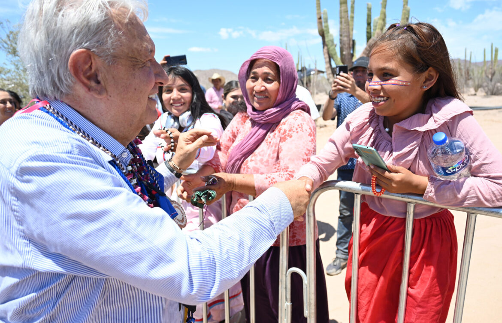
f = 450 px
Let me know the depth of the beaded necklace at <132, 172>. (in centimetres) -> The beaded necklace at <132, 172> appears at a camera distance of 110.3cm.
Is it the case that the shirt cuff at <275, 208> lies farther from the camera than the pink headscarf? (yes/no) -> No.
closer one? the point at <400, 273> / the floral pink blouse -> Measured from the camera, the closer of the point at <400, 273> and the floral pink blouse is the point at <400, 273>.
